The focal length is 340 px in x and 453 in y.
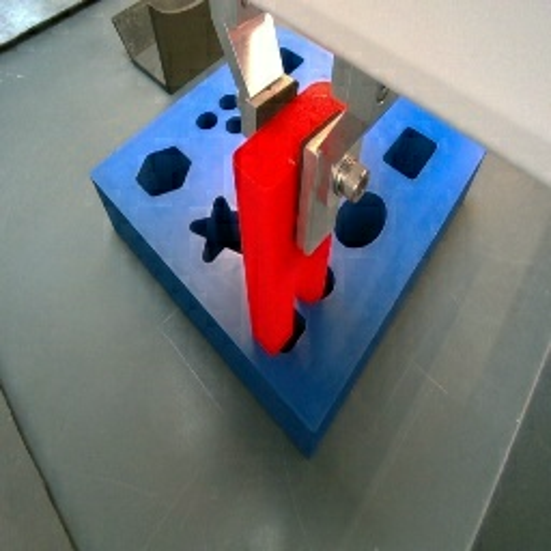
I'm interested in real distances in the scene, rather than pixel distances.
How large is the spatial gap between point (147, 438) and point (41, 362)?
99 mm

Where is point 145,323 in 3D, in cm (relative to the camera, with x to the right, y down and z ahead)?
(-9.7, 2.7, 26.4)

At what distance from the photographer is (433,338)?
25.1 cm

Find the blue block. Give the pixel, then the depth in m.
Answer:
(420,216), 0.239 m

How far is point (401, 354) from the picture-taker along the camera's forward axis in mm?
247

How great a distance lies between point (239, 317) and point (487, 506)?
6.81 inches

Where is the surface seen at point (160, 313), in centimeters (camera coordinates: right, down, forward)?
(-8.6, 2.1, 26.8)

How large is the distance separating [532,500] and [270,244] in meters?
0.182

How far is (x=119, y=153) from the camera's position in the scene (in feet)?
0.910

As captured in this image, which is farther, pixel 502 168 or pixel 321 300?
pixel 502 168

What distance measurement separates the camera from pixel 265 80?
0.420 ft

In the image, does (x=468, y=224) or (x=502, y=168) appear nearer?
(x=468, y=224)

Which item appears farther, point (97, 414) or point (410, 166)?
point (410, 166)

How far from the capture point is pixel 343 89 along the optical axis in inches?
3.96

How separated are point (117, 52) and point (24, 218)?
22.1 cm

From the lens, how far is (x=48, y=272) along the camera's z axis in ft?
0.947

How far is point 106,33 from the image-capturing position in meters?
0.463

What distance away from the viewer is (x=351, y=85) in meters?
0.098
